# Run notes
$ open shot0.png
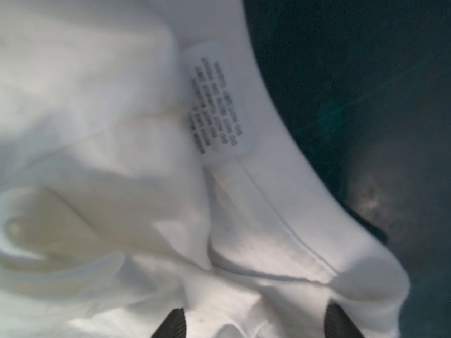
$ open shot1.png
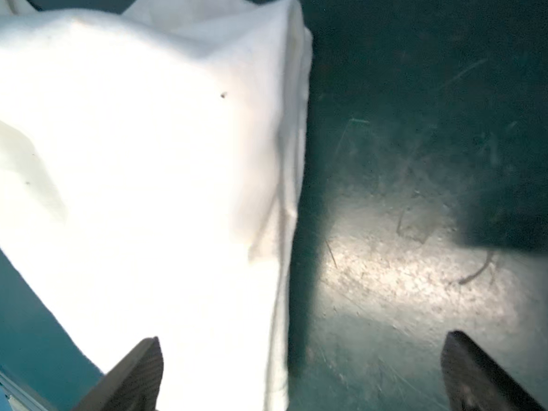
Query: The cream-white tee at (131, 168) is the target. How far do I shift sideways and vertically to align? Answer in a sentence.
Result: Shift it 67 mm to the left and 30 mm up.
